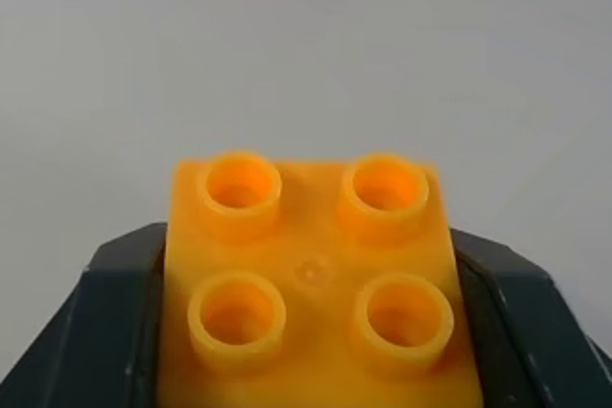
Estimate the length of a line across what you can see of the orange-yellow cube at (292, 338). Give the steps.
Physical size ~ 3.1 cm
Edges: (163, 338), (469, 338)
Apparent size = 469 - 163 = 306 px
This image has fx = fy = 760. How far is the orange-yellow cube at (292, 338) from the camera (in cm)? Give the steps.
Depth = focal length * physical size / apparent size = 760 * 3.1 / 306 = 7.7 cm
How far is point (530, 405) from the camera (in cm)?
6.4
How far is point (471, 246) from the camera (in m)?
0.087
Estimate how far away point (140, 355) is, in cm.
6.7
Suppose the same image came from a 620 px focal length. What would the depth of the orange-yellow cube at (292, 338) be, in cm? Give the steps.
Depth = focal length * physical size / apparent size = 620 * 3.1 / 306 = 6.3 cm
